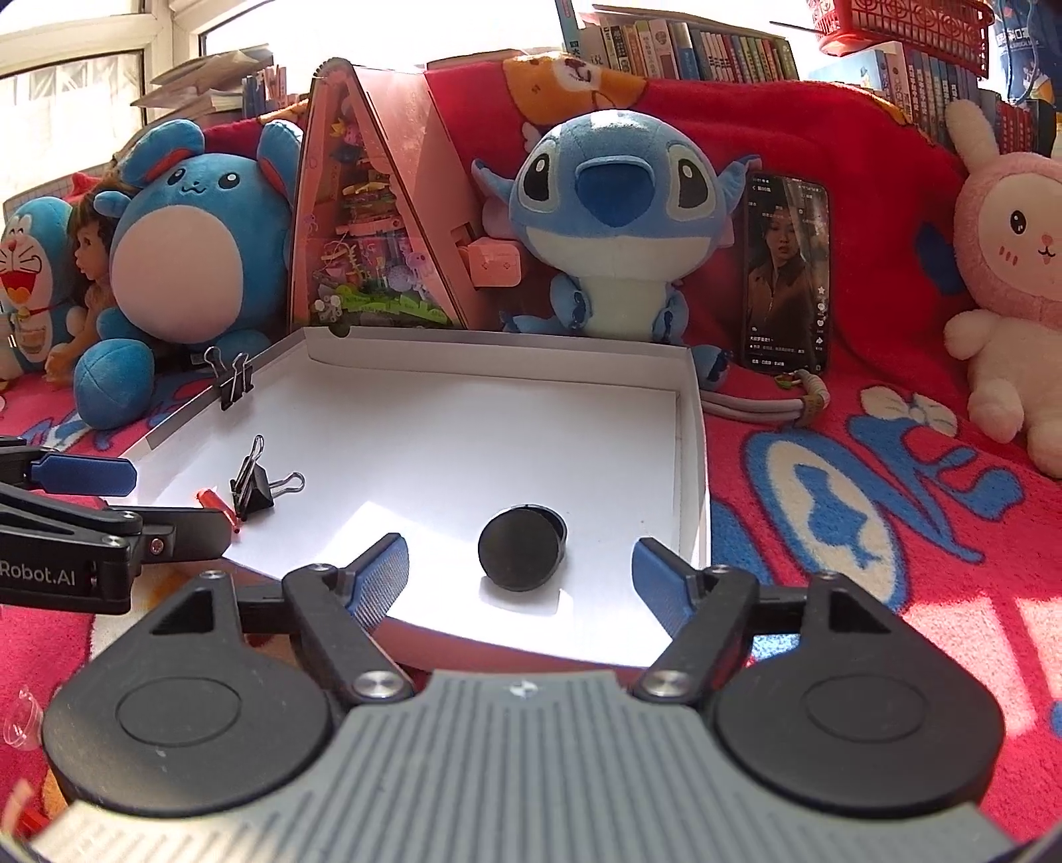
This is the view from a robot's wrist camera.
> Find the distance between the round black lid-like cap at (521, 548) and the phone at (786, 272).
12 inches
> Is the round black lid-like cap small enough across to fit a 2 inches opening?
yes
